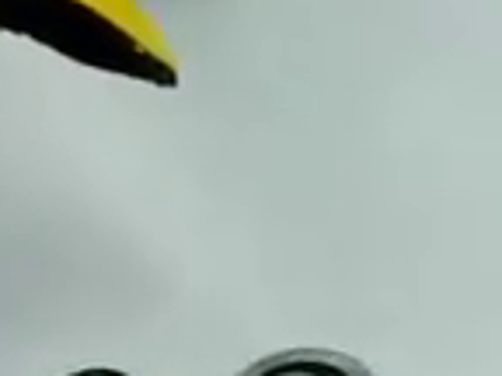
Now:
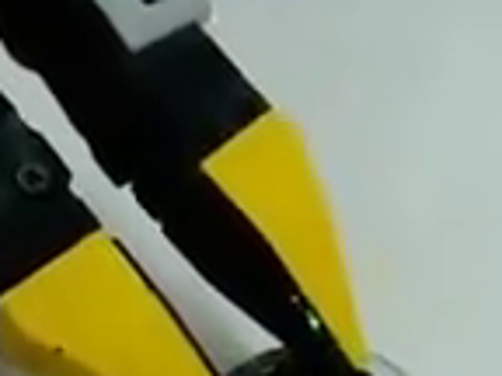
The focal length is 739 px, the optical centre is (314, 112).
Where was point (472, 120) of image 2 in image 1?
[420, 154]
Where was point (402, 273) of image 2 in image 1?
[369, 290]
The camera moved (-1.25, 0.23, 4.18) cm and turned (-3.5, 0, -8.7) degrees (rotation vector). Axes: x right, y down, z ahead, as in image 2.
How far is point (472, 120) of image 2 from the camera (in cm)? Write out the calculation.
In image 1: (420, 154)
Lens distortion: small
With the camera's turn undone = (420, 154) rotated by (3.5, 0, 8.7) degrees = (416, 124)
Shift in x = 416 − 472 = -56 px
Pixels from centre = 416 − 314 = 102 px
Depth = (focal length × move right − pixels from centre × move ahead) / shift = (739 × (-1.25) − 102 × 4.18) / (-56) = (-923.75 − 426.36) / (-56) = -1350.11 / (-56) = 24.1 cm
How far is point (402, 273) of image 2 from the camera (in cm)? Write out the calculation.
In image 1: (369, 290)
Lens distortion: small
With the camera's turn undone = (369, 290) rotated by (3.5, 0, 8.7) degrees = (344, 249)
Shift in x = 344 − 402 = -58 px
Pixels from centre = 344 − 314 = 30 px
Depth = (focal length × move right − pixels from centre × move ahead) / shift = (739 × (-1.25) − 30 × 4.18) / (-58) = (-923.75 − 125.4) / (-58) = -1049.15 / (-58) = 18.1 cm
